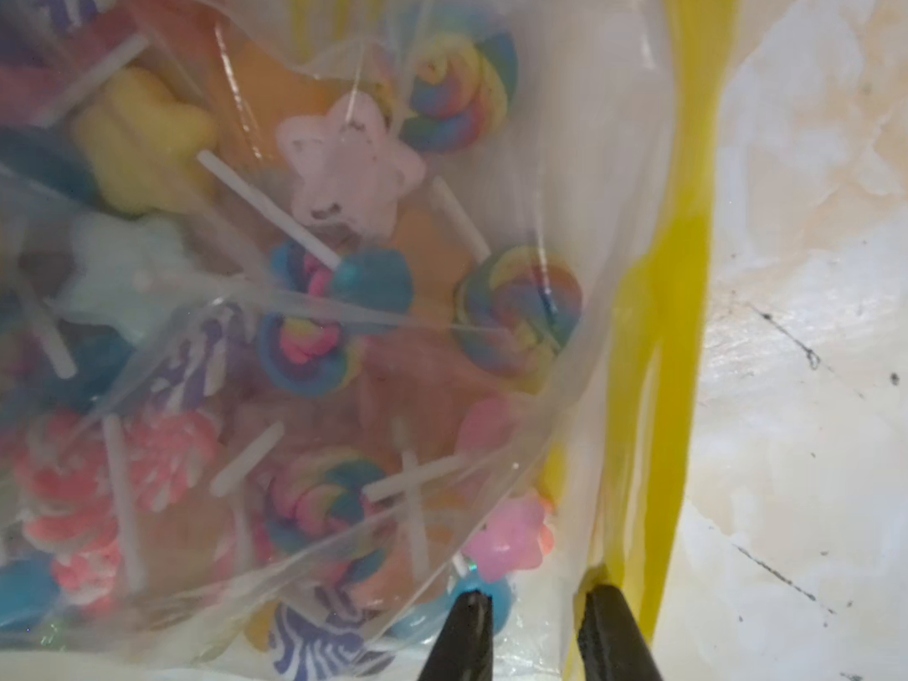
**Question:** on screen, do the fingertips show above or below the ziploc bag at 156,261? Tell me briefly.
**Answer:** The fingertips appear below the ziploc bag at 156,261 in the picture.

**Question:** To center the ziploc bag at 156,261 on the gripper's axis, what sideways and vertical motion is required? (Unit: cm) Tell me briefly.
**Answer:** Shift it 6.7 cm left and 5.0 cm up.

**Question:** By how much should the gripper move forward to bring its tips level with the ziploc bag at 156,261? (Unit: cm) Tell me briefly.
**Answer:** 3.2 cm.

